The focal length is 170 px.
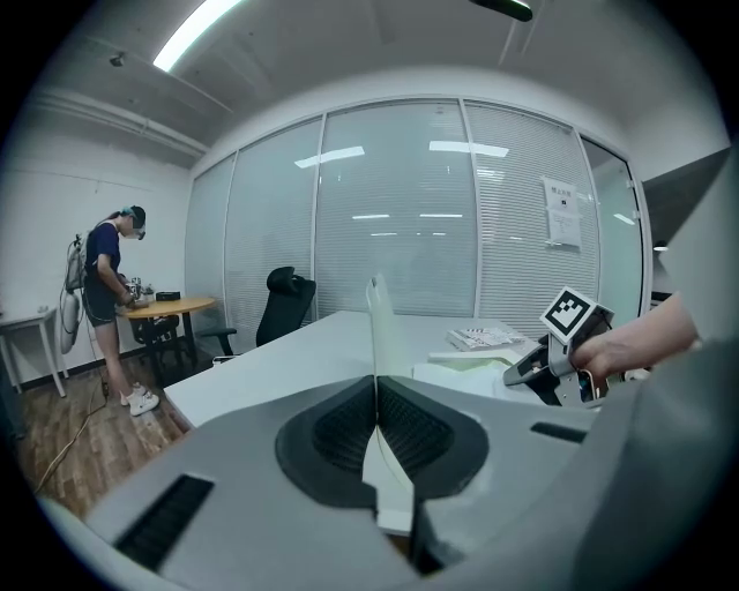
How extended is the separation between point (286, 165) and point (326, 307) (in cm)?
123.6

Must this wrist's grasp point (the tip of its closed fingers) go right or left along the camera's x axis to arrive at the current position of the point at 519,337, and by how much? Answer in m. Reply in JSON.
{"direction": "right", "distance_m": 0.525}

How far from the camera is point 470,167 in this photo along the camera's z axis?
90.1 cm

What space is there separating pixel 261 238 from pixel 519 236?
1908mm

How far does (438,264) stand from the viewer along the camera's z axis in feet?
3.327

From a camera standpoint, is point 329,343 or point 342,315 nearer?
point 329,343

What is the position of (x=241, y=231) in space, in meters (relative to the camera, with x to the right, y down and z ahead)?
(-1.207, -0.562, 1.342)

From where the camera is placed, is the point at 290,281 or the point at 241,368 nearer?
the point at 241,368

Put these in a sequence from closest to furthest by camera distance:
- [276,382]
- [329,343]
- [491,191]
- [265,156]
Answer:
[276,382]
[329,343]
[491,191]
[265,156]

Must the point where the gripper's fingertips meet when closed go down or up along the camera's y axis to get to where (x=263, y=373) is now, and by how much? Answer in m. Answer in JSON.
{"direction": "down", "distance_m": 0.153}

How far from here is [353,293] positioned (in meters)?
1.152

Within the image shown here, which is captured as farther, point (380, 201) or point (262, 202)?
point (262, 202)

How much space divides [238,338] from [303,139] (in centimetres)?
195.6

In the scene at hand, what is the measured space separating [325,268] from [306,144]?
42.25 inches

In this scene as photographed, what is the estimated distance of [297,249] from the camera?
1.218 metres

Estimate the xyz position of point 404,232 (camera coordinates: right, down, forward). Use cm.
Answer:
(19.9, -37.1, 104.1)

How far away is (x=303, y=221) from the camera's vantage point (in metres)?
1.187

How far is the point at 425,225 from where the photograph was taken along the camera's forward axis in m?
1.009

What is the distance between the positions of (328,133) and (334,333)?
1.505 metres

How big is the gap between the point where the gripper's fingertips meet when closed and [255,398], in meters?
0.340

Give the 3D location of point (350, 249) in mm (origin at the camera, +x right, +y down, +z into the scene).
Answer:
(-147, -281, 1129)

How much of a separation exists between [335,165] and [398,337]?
1.245 m

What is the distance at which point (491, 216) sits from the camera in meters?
0.914

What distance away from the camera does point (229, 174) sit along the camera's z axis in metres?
1.354

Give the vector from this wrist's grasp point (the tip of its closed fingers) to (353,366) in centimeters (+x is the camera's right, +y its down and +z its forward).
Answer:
(-5.9, 14.8, 33.8)

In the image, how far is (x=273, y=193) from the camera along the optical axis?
1233 mm

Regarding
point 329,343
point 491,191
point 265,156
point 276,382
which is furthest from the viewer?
point 265,156
